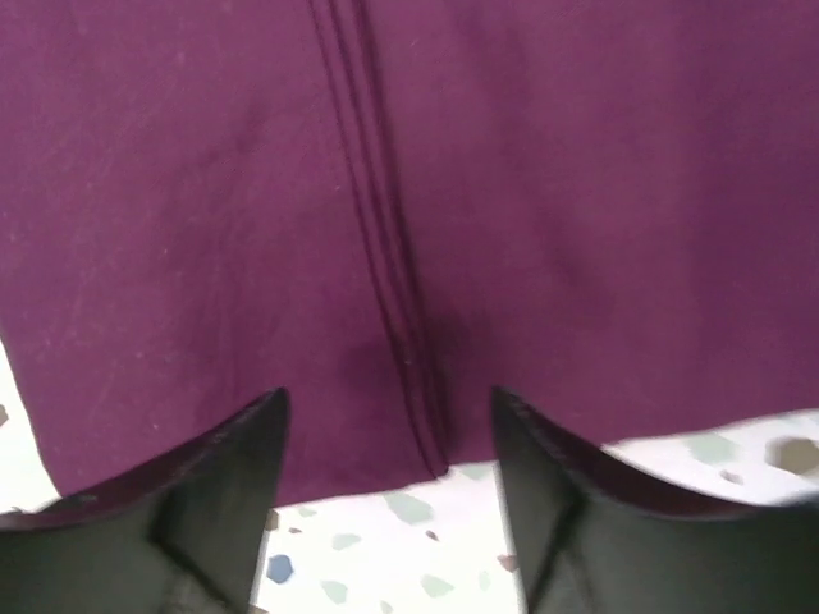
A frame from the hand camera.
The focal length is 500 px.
How far forward, along the gripper's axis, is the cloth at x=385, y=210 from the tips of the jaws? Reply in plain English.

The cloth at x=385, y=210: 6.4 cm.

Are you pointing at the cloth at x=385, y=210 closely enough that the miss is under 3.6 cm? Reply YES or NO.

YES.

